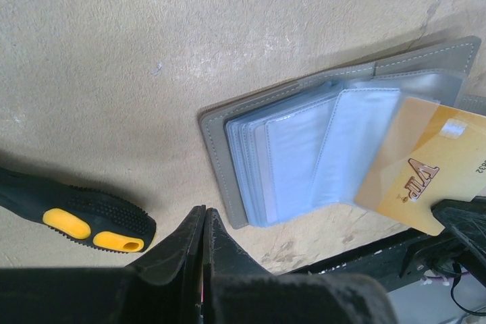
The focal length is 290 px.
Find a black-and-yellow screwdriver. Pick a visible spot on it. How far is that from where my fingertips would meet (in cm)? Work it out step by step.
Where the fingertips would meet: at (205, 212), depth ≈ 14.8 cm
Black-and-yellow screwdriver: at (52, 206), depth ≈ 13.8 cm
Ahead = object depth - fingertip depth = 13.8 - 14.8 = -1.0 cm
Right of the fingertips ≈ -7.3 cm
Down from the fingertips ≈ -0.4 cm
Distance = √(ahead² + right² + down²) = √((-1.0)² + (-7.3)² + (-0.4)²) = 7.4 cm
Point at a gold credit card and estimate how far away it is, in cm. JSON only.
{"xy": [430, 169], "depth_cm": 16.5}
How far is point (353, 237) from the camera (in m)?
0.296
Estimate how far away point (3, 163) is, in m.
0.140
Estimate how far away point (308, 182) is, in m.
0.190
